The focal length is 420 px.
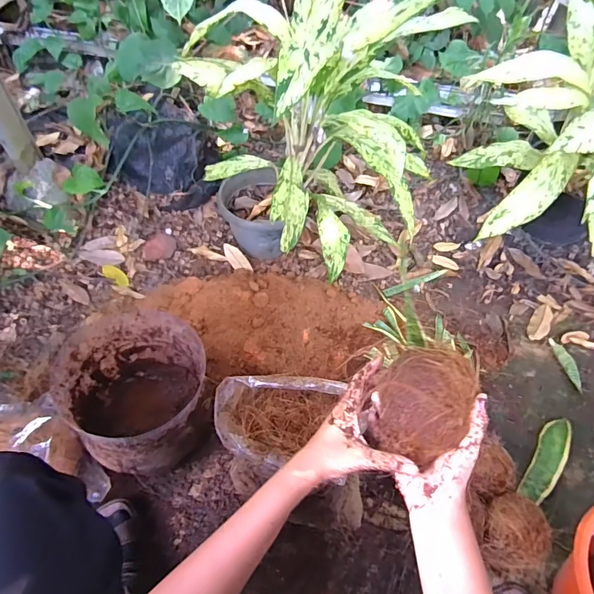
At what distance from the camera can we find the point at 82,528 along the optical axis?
40.3 centimetres

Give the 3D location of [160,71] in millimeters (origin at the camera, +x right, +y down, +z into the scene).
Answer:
(-387, -637, 1188)

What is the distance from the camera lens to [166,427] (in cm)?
69.3

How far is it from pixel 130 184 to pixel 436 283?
3.000ft

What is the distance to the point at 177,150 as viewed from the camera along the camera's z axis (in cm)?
121.5

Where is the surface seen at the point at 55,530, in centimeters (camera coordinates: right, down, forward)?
(-21.4, 20.6, 37.1)

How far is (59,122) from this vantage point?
125.6 centimetres

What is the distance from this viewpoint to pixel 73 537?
38.8cm

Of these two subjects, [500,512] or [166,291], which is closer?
[500,512]

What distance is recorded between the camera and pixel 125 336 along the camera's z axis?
2.717 feet

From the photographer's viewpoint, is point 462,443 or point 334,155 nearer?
point 462,443

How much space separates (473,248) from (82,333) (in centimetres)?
102.3

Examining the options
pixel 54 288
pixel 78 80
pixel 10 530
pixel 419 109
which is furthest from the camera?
pixel 78 80

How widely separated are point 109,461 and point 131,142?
832 millimetres

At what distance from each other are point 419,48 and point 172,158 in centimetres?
103.6

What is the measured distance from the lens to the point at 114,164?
1185 mm

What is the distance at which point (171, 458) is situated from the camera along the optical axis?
0.76 meters

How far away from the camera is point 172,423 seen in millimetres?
699

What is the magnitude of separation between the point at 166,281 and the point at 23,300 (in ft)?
1.12

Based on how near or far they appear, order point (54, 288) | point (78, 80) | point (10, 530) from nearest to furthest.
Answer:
point (10, 530)
point (54, 288)
point (78, 80)

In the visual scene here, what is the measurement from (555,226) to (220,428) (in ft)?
3.52

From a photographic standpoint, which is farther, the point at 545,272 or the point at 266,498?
the point at 545,272

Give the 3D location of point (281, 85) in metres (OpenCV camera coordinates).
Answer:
(-0.024, -0.319, 0.633)
